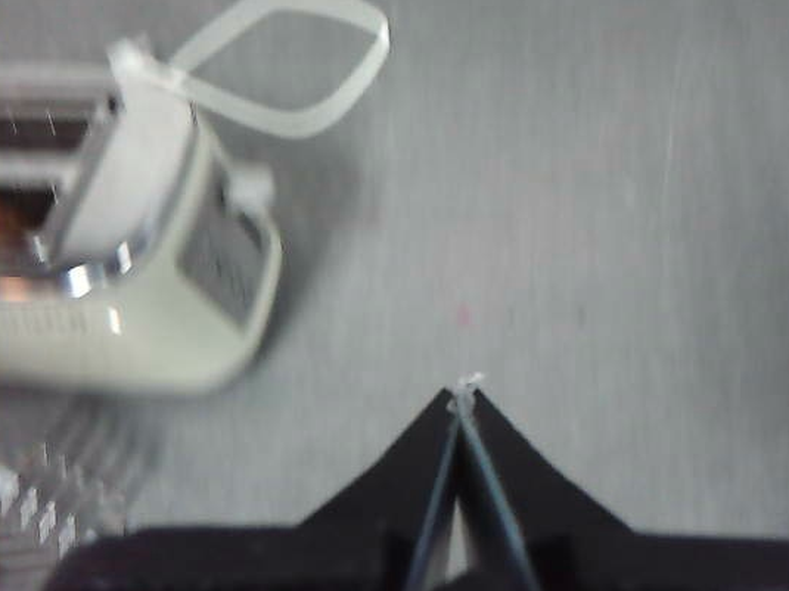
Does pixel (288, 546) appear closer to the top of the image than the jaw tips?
no

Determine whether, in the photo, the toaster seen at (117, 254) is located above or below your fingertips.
above

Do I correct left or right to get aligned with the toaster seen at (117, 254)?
left

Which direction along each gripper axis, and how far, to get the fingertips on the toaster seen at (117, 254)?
left 0.178 m, then down 0.041 m, then forward 0.205 m

